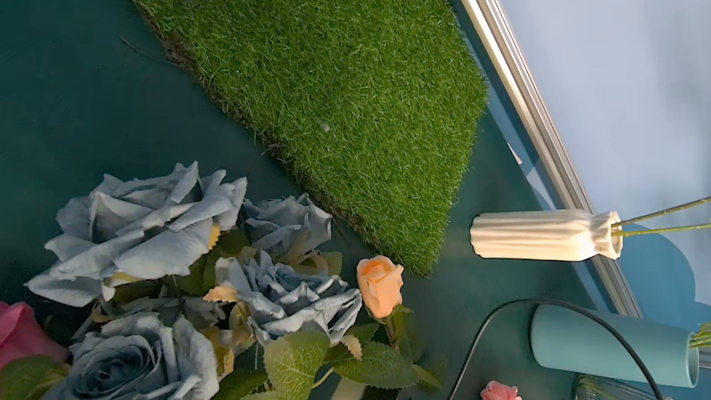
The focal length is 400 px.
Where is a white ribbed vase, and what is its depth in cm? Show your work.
Location: (570, 234)
Endpoints: (470, 235), (613, 235)
Apparent span = 613 - 470 = 143 px
Real span ~ 16.9 cm
Distance = focal length * real span / apparent span = 400 * 16.9 / 143 = 47.3 cm
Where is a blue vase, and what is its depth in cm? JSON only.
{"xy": [573, 345], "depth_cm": 59.3}
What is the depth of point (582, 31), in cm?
48.8
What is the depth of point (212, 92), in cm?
31.1
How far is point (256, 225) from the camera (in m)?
0.27
